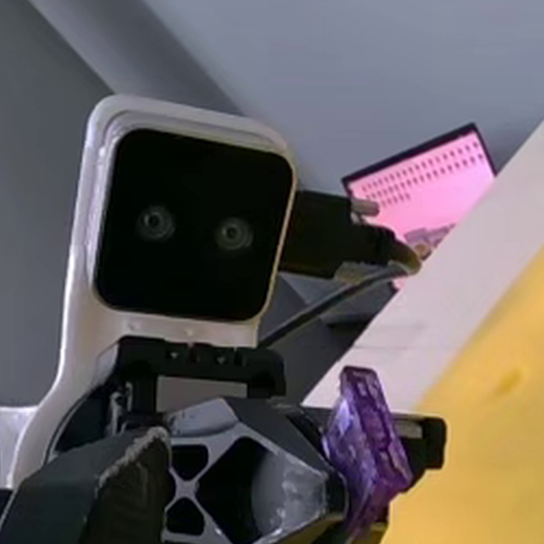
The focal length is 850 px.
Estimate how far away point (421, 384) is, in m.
0.541
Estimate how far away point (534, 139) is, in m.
0.716
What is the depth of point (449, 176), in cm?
94.0
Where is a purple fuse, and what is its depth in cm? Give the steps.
Pixel: (363, 447)
Opposite edges: (340, 378), (385, 512)
Apparent size = sqrt((385 - 340)**2 + (512 - 378)**2) = 141 px
Physical size ~ 1.9 cm
Distance from the camera = focal length * physical size / apparent size = 850 * 1.9 / 141 = 11.5 cm
